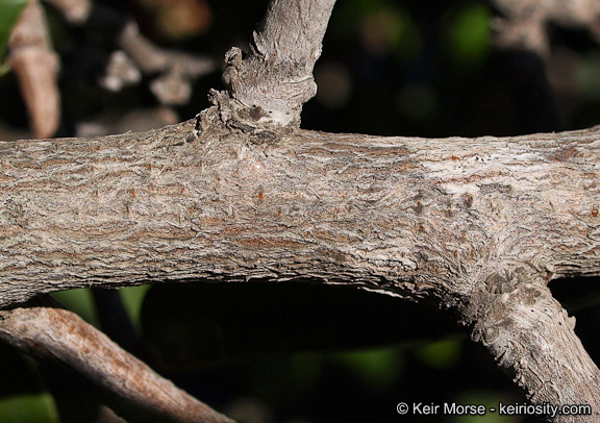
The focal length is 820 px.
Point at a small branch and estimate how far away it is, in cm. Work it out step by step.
Position in the image: (36, 70)
Endpoints: (27, 6), (47, 137)
Span in pixels = √((47 − 27)² + (137 − 6)²) = 133 px
Real span ≈ 3.7 cm
Distance = focal length × real span ÷ span in pixels = 820 × 3.7 ÷ 133 = 22.8 cm
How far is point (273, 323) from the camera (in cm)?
19.2
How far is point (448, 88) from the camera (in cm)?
25.4
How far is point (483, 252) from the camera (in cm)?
15.2
